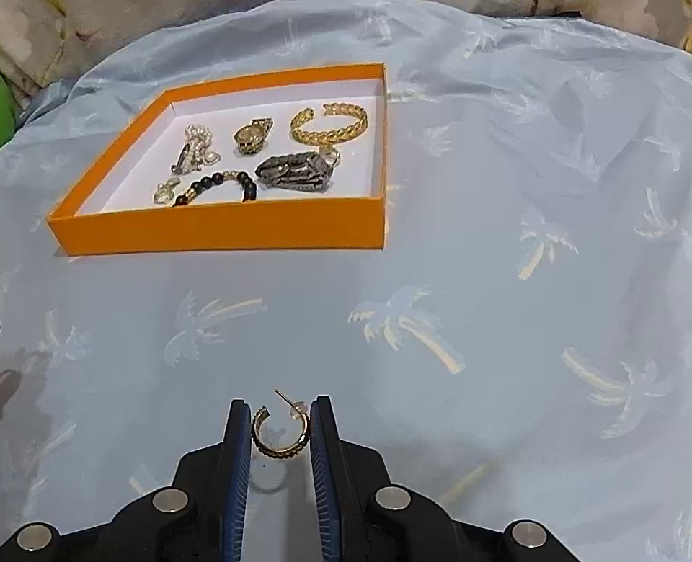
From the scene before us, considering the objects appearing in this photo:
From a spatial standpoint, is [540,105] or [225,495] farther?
[540,105]

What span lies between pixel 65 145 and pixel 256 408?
0.382 metres

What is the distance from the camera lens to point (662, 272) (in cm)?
19.4

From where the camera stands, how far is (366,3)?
373mm

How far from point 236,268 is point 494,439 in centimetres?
15.1

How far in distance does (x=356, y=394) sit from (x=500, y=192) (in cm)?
15.8

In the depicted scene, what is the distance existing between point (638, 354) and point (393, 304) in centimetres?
11.7

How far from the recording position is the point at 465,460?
0.473 ft

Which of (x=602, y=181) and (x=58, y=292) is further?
(x=602, y=181)

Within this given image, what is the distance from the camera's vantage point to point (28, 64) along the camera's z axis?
0.465 m

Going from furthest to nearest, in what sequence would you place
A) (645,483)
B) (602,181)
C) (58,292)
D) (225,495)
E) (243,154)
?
1. (243,154)
2. (602,181)
3. (58,292)
4. (645,483)
5. (225,495)

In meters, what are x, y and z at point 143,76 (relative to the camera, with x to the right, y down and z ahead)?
(-0.224, -0.241, 0.438)

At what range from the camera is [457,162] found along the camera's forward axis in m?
0.280

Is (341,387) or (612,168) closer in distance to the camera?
(341,387)

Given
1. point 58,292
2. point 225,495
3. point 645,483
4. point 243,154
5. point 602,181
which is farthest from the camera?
point 243,154

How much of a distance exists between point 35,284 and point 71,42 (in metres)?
0.431

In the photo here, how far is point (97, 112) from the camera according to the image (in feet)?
1.354

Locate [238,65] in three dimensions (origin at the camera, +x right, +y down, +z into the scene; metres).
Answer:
(-0.103, -0.224, 0.414)

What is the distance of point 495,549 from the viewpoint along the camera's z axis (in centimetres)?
7.1

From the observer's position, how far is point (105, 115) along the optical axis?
1.346 ft

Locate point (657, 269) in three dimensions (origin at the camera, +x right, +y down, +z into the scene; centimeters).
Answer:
(16.8, -0.9, 19.6)

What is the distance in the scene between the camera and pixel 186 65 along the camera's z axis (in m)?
0.427

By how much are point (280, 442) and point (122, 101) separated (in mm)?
426
